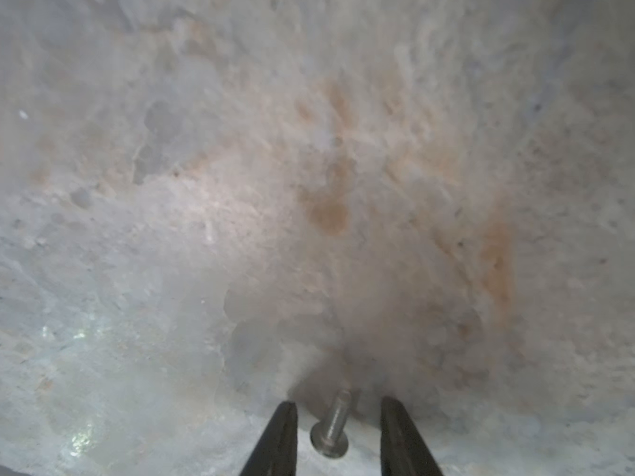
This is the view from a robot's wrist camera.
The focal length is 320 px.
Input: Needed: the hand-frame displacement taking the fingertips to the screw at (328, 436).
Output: Measured from the fingertips in the gripper frame, the screw at (328, 436) lies 0.4 cm left, 0.5 cm down and 0.3 cm back.
